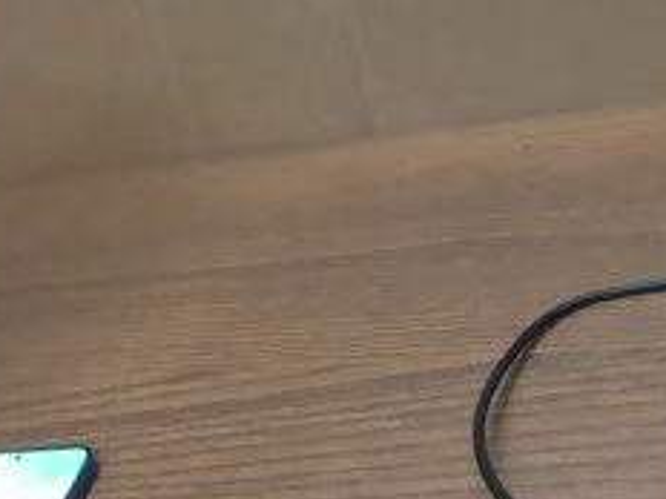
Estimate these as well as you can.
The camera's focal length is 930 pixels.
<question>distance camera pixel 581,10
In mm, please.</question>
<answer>577 millimetres</answer>
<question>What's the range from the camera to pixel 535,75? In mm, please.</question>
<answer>606 millimetres</answer>
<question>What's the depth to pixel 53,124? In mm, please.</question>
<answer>721 millimetres</answer>
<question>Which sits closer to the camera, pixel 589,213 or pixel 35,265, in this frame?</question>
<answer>Pixel 589,213</answer>
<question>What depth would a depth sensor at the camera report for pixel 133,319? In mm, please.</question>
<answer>519 millimetres</answer>
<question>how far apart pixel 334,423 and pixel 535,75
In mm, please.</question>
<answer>307 millimetres</answer>
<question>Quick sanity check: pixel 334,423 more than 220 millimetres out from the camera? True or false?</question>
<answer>True</answer>
